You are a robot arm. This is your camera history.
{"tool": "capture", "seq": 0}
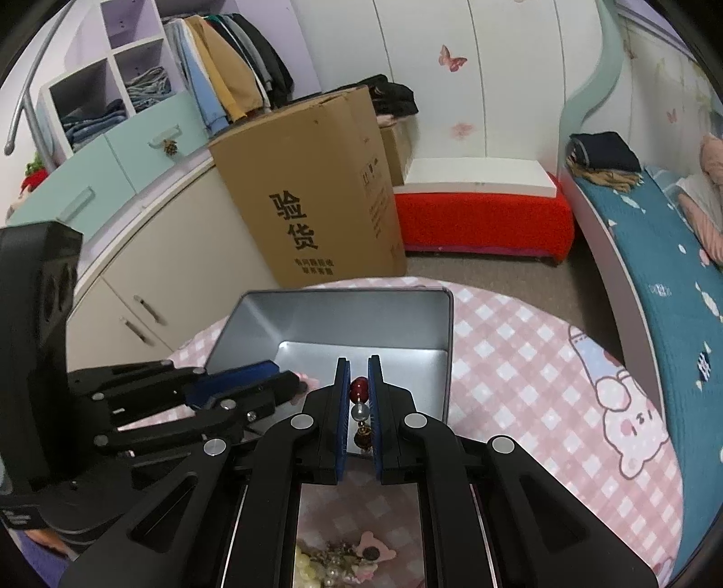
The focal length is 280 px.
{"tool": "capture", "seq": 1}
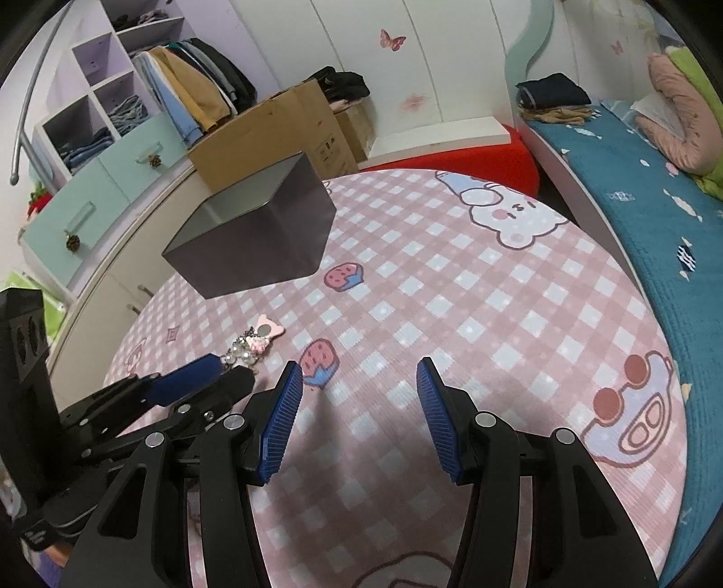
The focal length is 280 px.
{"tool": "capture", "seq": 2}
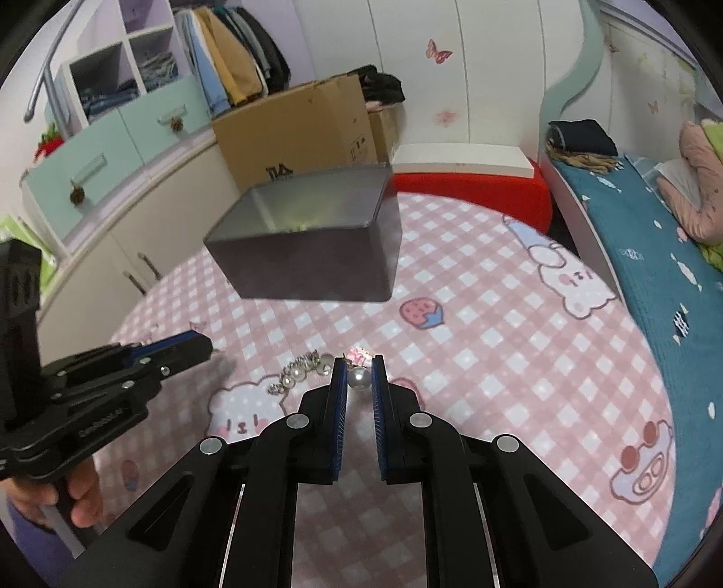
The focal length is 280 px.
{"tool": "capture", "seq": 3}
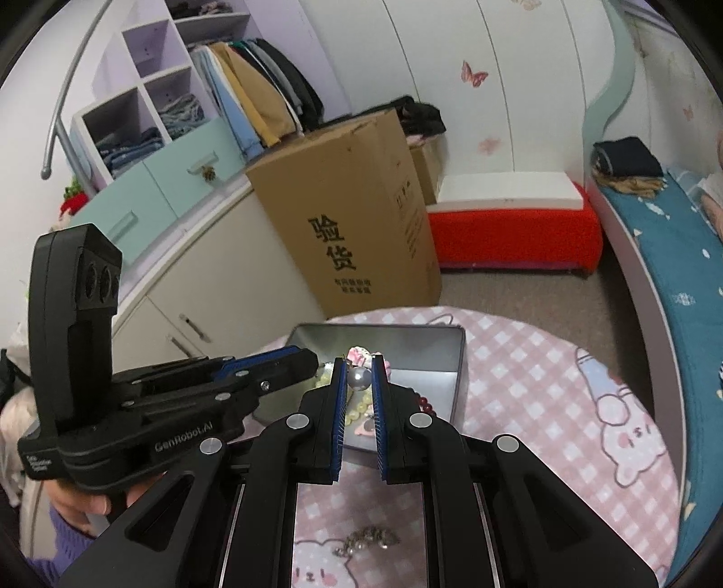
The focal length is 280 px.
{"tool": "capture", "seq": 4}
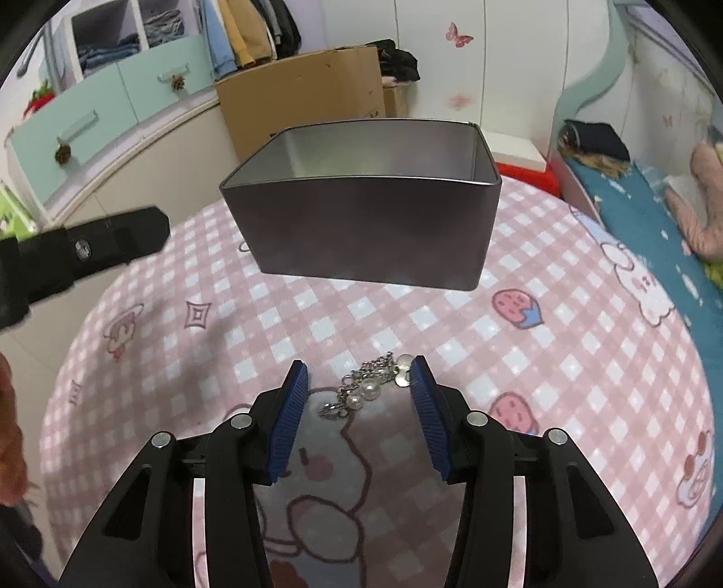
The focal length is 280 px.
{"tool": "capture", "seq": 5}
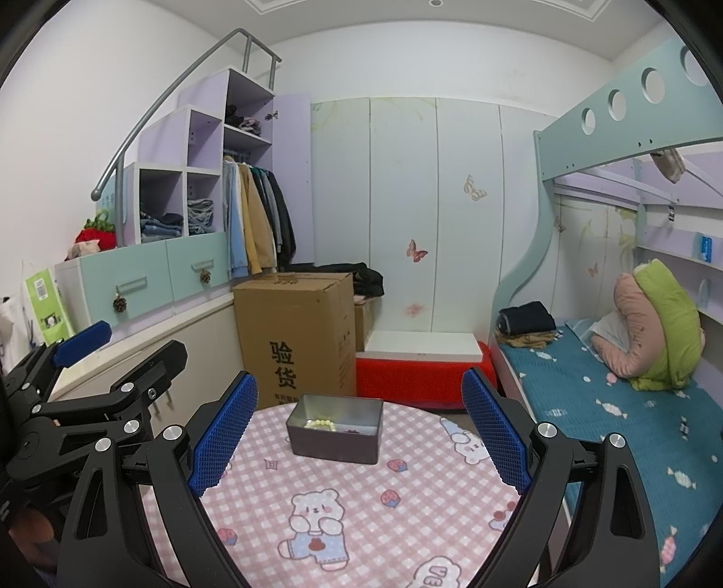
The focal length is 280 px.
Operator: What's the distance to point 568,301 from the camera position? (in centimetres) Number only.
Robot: 144.3
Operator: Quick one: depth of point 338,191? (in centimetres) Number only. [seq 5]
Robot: 161.6
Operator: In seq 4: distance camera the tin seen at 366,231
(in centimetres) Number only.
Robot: 13.4
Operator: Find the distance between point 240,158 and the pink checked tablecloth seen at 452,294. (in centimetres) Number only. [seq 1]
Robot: 88.6
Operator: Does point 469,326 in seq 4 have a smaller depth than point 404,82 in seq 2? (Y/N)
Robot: Y
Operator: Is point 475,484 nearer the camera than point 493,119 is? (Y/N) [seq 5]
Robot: Y
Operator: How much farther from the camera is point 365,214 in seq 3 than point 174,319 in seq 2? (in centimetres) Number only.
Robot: 52.4
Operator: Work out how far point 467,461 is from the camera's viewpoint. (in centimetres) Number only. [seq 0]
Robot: 6.5
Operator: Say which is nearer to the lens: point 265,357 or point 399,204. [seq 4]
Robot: point 399,204
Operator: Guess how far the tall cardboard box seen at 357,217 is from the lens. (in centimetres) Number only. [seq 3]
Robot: 79.7
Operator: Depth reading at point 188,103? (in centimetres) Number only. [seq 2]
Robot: 70.3
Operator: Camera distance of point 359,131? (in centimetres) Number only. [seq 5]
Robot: 148.5
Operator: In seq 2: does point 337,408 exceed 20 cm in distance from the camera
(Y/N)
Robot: N
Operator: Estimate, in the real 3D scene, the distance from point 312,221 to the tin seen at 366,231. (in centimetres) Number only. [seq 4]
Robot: 2.8
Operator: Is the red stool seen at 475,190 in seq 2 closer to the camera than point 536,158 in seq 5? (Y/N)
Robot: Y
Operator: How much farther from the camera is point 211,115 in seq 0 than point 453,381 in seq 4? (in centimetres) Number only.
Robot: 59.5
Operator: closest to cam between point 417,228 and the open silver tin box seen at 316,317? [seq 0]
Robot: open silver tin box seen at 316,317
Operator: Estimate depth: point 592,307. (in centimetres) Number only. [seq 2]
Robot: 15.7
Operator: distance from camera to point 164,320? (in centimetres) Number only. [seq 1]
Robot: 28.1
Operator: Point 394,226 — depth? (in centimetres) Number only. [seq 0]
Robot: 105.3
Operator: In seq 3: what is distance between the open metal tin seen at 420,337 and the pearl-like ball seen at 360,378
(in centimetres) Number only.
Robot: 9.4
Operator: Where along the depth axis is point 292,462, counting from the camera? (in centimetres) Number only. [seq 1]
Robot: 12.7
